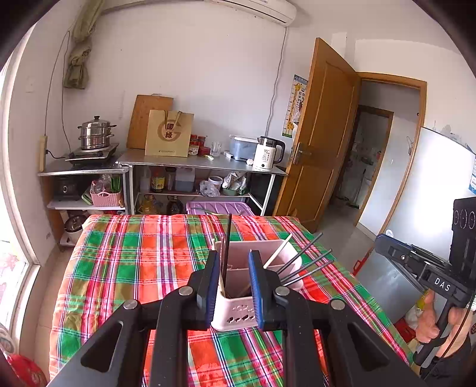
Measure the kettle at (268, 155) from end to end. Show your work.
Physical span ≈ 24.0 cm
Opposite edges: (266, 171), (272, 138)
Span in pixels = √((272 − 266)² + (171 − 138)²) = 34 px
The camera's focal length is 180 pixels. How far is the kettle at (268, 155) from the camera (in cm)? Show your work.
Distance = focal length × physical span / span in pixels = 180 × 24.0 / 34 = 127.1 cm
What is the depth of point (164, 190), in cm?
141.8
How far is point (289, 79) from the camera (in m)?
1.401
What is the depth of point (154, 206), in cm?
143.5
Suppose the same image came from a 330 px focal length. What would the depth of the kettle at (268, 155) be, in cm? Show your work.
Distance = focal length × physical span / span in pixels = 330 × 24.0 / 34 = 232.9 cm
